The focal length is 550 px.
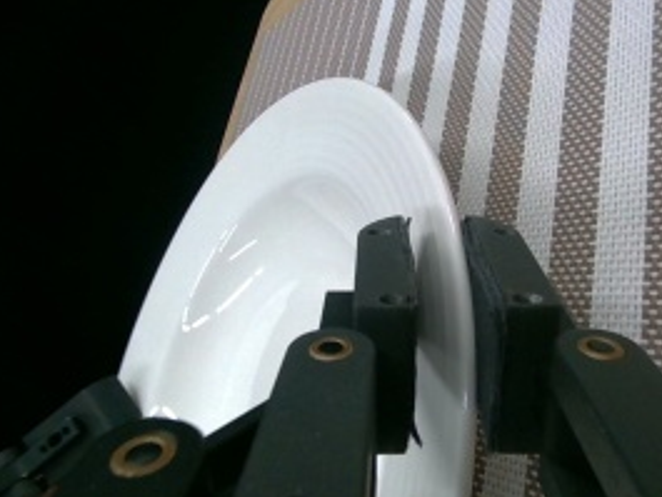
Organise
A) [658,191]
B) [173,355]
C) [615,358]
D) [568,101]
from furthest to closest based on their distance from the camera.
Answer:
[173,355] → [568,101] → [658,191] → [615,358]

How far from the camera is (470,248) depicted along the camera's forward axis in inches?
3.56

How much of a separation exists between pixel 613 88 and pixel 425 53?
0.282ft

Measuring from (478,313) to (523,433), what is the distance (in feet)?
0.060

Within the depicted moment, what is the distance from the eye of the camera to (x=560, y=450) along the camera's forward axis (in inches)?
2.70

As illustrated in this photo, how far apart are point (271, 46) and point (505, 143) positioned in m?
0.242

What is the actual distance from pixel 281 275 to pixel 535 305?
0.154 m

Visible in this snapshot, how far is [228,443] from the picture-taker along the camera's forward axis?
66mm

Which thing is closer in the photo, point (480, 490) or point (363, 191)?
point (480, 490)

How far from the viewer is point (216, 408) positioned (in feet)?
0.744

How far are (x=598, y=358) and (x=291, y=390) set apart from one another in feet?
0.124

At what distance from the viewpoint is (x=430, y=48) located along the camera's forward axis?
0.630 ft

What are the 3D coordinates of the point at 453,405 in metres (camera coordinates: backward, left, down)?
(-0.078, -0.018, 0.023)

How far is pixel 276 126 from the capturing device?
0.200 m

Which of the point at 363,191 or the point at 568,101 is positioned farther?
the point at 363,191

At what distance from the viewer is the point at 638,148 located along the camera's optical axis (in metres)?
0.111

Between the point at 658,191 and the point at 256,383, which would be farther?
the point at 256,383

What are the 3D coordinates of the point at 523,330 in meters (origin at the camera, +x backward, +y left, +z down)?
(-0.072, -0.026, 0.011)

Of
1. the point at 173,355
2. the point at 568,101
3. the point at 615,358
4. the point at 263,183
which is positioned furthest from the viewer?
the point at 173,355

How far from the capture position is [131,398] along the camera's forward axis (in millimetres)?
237

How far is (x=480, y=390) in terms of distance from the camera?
80mm

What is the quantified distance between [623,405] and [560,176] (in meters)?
0.082

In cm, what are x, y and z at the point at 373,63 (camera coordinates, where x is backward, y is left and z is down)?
(-22.5, -1.8, -7.8)
